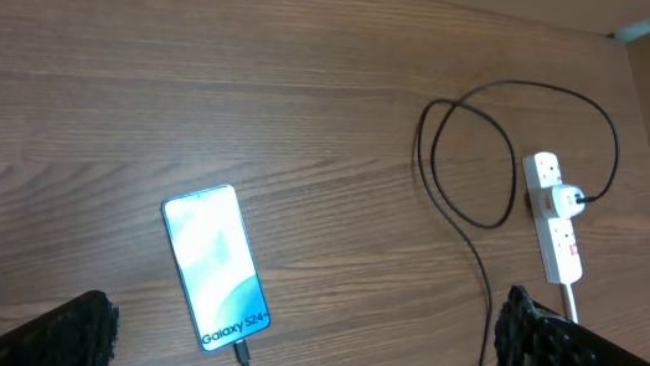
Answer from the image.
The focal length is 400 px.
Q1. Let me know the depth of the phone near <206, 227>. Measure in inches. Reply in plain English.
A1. Looking through the camera, the phone near <206, 227> is about 16.5 in away.

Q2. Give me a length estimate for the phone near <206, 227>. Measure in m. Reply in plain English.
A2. The estimated length of the phone near <206, 227> is 0.156 m.

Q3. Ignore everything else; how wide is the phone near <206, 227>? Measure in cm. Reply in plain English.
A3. Edge to edge, the phone near <206, 227> spans 7.3 cm.

